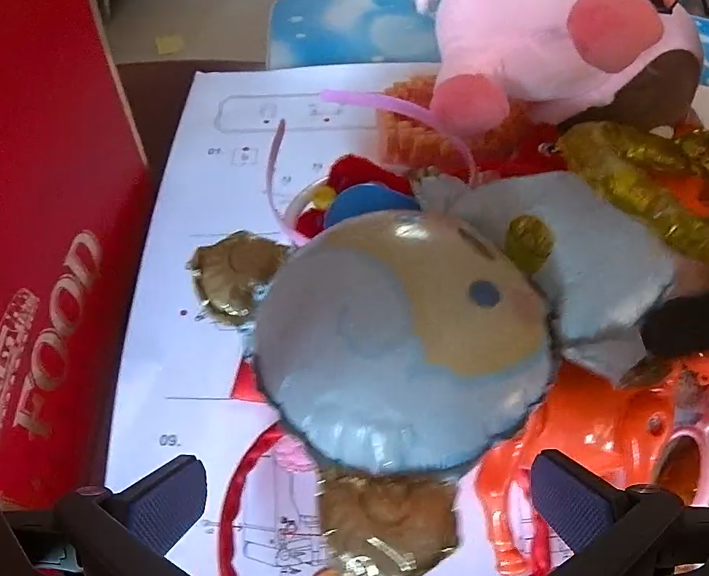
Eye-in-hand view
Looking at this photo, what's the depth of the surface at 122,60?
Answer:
I'd estimate 128.5 cm.
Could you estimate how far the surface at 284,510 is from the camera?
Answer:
Approximately 24.6 cm.
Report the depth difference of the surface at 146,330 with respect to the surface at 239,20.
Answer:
Depth difference is -107.7 cm.
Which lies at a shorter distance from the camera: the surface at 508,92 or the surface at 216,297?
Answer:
The surface at 216,297 is closest.
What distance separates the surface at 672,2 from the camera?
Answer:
I'd estimate 20.4 cm.
